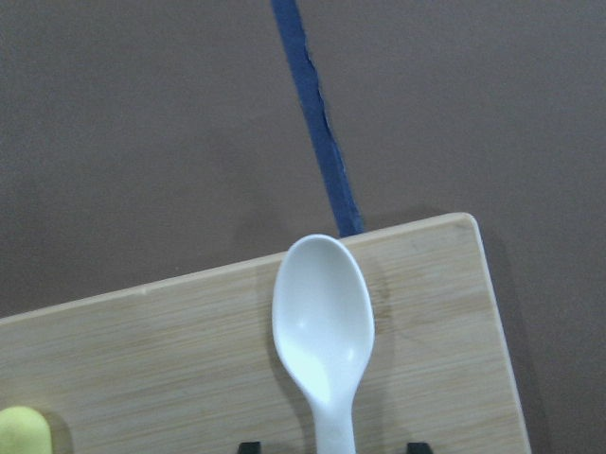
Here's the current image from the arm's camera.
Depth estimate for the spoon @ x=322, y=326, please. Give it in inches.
6 in
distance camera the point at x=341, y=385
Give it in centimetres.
14 cm
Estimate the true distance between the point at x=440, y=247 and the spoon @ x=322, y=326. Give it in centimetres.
5 cm
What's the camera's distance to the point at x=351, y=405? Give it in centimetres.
15 cm
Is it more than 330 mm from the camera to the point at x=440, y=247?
no
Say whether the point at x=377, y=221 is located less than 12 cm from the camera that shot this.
no
